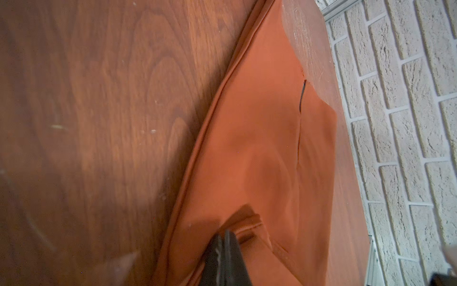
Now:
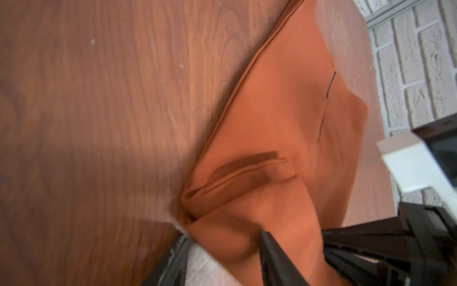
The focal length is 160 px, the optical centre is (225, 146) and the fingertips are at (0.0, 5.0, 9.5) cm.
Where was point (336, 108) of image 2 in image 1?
[310, 121]
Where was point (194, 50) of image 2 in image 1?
[87, 90]
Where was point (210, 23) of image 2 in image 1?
[117, 39]
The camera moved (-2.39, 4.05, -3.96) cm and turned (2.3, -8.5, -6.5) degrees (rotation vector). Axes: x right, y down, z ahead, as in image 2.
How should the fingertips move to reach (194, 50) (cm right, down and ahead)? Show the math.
In image 1: (87, 90)
Lens distortion: small
Corrected for the turn = (87, 90) rotated by (-2.3, 8.5, 6.5) degrees = (131, 90)
Parallax in x = 131 - 194 = -63 px
Pixels from centre = 131 - 225 = -94 px
Depth = (focal length * move right - pixels from centre * move ahead) / parallax = (160 * (-2.39) - (-94) * (-3.96)) / (-63) = (-382.4 - 372.24) / (-63) = -754.64 / (-63) = 12.0 cm
Right of the camera ~ -2.3 cm
Down from the camera ~ -6.8 cm
Offset = (right, down, depth) - fingertips = (-2.3, -6.8, 12.0) - (0.0, 5.0, 9.5) = (-2.3, -11.8, 2.5) cm
Between the fingers? no
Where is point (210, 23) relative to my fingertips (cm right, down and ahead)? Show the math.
In image 1: (117, 39)
Lens distortion: small
Corrected for the turn = (117, 39) rotated by (-2.3, 8.5, 6.5) degrees = (161, 47)
Parallax in x = 161 - 210 = -49 px
Pixels from centre = 161 - 225 = -64 px
Depth = (focal length * move right - pixels from centre * move ahead) / parallax = (160 * (-2.39) - (-64) * (-3.96)) / (-49) = (-382.4 - 253.44) / (-49) = -635.84 / (-49) = 13.0 cm
Right of the camera ~ -1.2 cm
Down from the camera ~ -9.3 cm
Offset = (right, down, depth) - fingertips = (-1.2, -9.3, 13.0) - (0.0, 5.0, 9.5) = (-1.2, -14.3, 3.5) cm
Between the fingers? no
